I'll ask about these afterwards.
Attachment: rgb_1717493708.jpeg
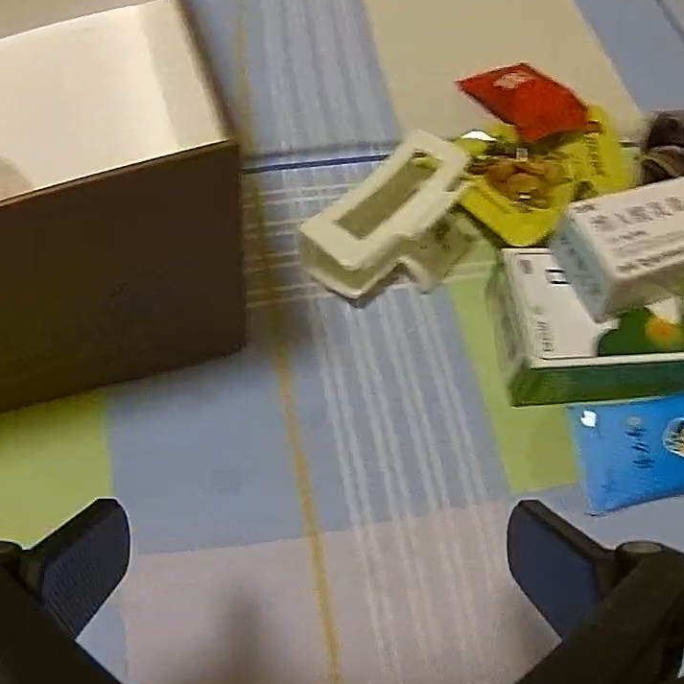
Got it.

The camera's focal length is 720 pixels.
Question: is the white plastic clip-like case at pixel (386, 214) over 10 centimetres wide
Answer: No

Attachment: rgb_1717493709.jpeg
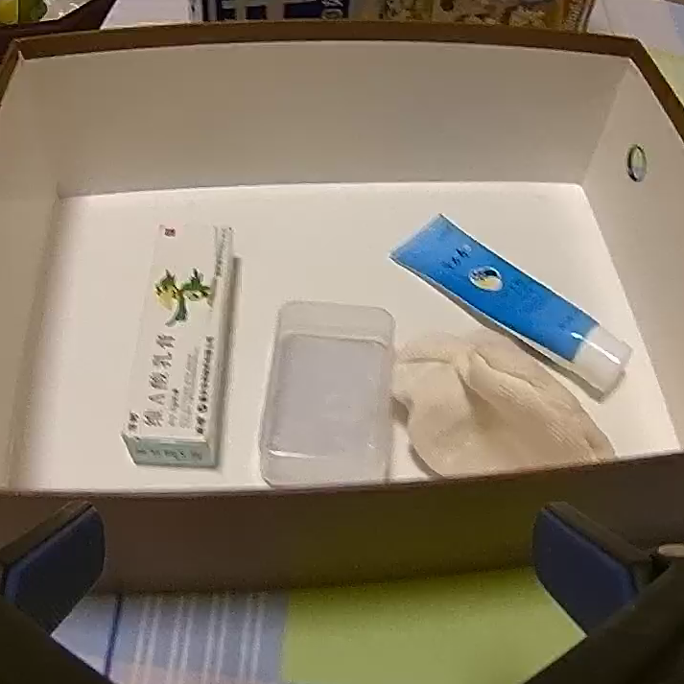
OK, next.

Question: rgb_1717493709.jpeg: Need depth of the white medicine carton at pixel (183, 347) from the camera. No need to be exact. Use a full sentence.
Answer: The camera is separated from the white medicine carton at pixel (183, 347) by 33 centimetres.

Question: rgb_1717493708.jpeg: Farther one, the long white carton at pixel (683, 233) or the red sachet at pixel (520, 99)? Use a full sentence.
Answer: Of the long white carton at pixel (683, 233) and the red sachet at pixel (520, 99), the more distant from the viewpoint is the red sachet.

